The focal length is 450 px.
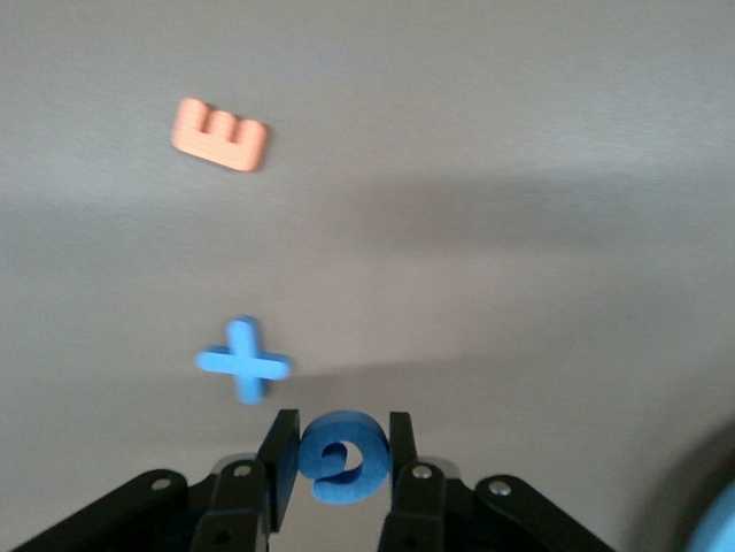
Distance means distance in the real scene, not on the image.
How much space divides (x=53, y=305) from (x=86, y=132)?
0.248 ft

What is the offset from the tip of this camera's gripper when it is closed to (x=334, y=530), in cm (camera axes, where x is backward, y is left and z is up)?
(-5.3, 0.8, -6.1)

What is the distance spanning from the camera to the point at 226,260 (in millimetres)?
190

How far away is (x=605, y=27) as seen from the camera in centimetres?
17.4

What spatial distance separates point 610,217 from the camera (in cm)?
18.9

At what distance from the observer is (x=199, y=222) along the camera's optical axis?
186 millimetres

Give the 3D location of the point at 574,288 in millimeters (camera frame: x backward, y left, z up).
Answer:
(-195, -90, -3)

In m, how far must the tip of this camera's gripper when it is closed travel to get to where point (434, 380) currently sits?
0.057

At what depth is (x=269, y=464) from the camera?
0.127 m

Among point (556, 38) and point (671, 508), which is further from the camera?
point (671, 508)

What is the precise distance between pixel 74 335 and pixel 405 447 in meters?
0.157

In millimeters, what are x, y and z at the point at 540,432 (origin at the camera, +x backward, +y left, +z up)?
(-209, -80, -72)

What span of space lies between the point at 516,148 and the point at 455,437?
13.2 centimetres

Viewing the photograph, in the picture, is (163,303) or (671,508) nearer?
(163,303)

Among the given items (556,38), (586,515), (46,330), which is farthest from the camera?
(586,515)

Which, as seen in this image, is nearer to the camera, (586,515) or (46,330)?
(46,330)

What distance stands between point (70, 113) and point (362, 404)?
0.172 meters

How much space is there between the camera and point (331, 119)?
0.586 feet

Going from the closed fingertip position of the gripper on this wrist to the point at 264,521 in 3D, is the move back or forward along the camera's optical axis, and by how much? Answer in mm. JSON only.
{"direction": "back", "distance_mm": 53}

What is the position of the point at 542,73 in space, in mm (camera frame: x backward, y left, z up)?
(-177, -69, 83)

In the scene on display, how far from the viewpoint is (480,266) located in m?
0.192

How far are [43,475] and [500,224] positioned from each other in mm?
240

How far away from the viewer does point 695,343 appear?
201 millimetres

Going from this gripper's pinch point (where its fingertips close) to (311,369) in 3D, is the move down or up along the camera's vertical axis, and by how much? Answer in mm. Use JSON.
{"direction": "up", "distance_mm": 22}

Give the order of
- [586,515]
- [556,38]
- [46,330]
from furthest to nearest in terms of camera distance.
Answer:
[586,515] → [46,330] → [556,38]

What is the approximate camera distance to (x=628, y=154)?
0.184 m

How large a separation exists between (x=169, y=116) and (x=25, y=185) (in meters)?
0.067
